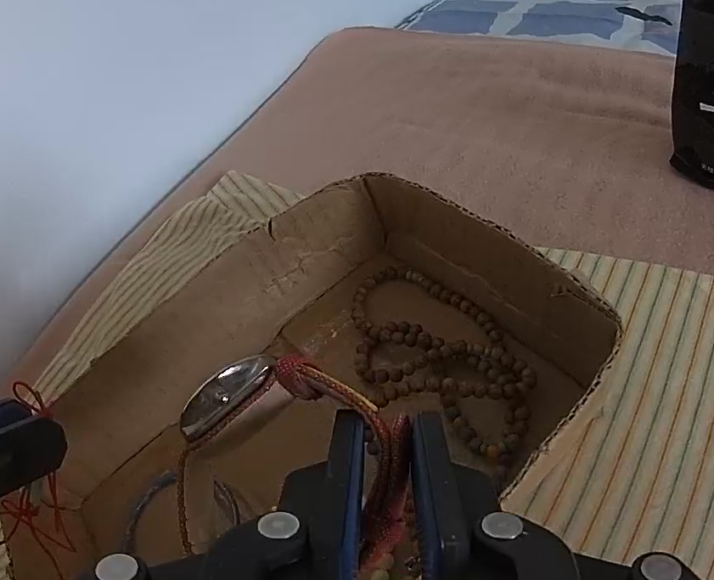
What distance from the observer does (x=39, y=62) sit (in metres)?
0.327

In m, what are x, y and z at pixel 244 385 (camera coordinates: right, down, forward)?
(-0.027, 0.023, 0.124)

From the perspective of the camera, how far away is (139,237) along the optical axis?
1.358 ft

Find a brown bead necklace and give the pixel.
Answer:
(442, 351)

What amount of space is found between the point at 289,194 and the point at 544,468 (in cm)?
27.1

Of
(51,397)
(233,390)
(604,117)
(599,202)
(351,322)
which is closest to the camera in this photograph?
(233,390)

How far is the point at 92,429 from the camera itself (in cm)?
24.3

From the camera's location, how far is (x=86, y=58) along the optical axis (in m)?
0.358

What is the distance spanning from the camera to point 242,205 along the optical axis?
0.389 m

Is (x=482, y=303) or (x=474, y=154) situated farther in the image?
(x=474, y=154)

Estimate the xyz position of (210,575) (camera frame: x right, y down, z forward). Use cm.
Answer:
(-2.1, 4.0, 6.3)

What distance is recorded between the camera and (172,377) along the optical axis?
0.858 feet

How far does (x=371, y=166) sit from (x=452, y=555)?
13.52 inches

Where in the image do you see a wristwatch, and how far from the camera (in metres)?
[228,397], 0.124 metres

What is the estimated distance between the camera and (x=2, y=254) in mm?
352

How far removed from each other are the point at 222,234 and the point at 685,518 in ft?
1.111

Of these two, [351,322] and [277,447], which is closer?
[277,447]

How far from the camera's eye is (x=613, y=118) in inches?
13.94

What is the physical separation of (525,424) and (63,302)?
389mm
